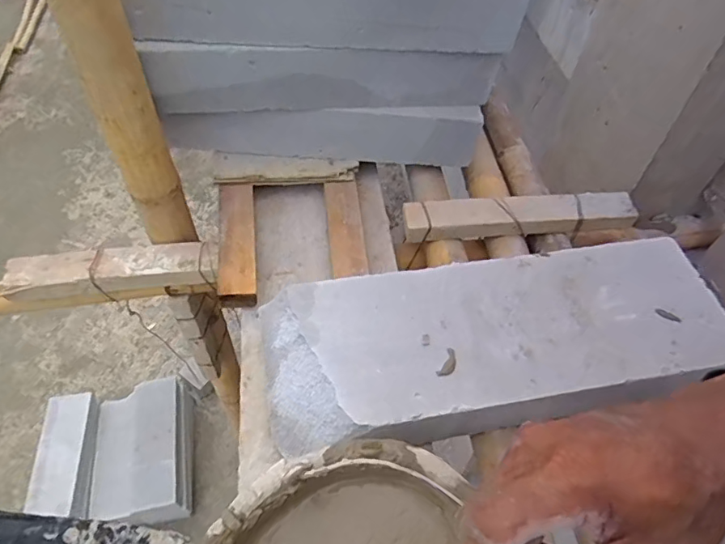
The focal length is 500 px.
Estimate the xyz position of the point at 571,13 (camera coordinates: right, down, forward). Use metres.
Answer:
(0.521, -0.644, 1.240)

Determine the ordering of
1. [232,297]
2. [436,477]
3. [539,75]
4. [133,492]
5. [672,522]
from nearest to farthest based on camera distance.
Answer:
[672,522] → [436,477] → [232,297] → [539,75] → [133,492]

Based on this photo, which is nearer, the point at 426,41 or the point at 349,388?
the point at 349,388

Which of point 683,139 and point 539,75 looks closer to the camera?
point 683,139

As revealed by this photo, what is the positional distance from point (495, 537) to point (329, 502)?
309 millimetres

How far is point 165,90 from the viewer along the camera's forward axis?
28.42 inches

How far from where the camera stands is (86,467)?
2.397m

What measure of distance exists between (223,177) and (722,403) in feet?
2.443

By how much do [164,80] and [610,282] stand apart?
26.75 inches

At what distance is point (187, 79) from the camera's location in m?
0.715

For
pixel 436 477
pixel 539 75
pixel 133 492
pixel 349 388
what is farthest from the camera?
pixel 133 492

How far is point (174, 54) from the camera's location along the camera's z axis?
0.684 m

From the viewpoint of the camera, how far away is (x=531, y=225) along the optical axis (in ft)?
2.742

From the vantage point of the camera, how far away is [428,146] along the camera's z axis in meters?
0.853

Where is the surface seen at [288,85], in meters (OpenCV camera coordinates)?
(-0.113, -0.284, 0.759)

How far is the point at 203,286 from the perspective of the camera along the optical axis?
0.857 m

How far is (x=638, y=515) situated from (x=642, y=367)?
1.494 feet

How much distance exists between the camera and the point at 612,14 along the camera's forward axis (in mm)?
880

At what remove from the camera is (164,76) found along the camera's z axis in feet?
2.315

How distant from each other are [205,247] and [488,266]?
0.448m

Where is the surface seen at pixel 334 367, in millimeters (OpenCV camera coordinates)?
(-32, 110, 570)

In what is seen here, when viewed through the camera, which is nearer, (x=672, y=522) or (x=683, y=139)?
(x=672, y=522)

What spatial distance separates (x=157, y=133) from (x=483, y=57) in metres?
0.490
